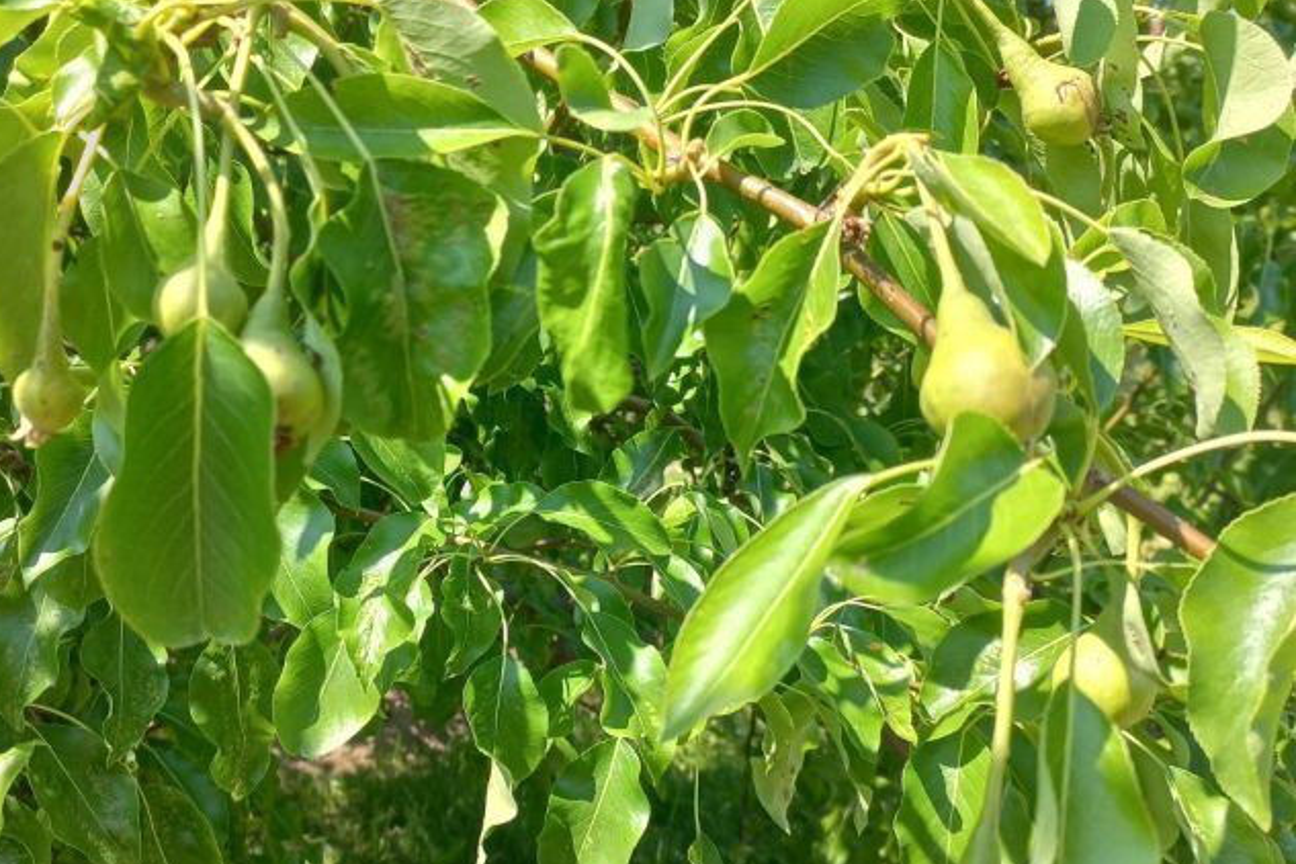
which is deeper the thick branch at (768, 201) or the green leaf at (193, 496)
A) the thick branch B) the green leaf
A) the thick branch
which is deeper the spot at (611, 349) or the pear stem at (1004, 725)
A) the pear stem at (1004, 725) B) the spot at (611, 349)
B) the spot at (611, 349)
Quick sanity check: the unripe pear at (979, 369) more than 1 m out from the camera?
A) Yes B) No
B) No
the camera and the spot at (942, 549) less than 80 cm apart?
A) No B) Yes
B) Yes
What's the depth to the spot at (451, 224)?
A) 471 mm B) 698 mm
A) 471 mm
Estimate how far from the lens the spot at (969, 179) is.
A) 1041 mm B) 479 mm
B) 479 mm
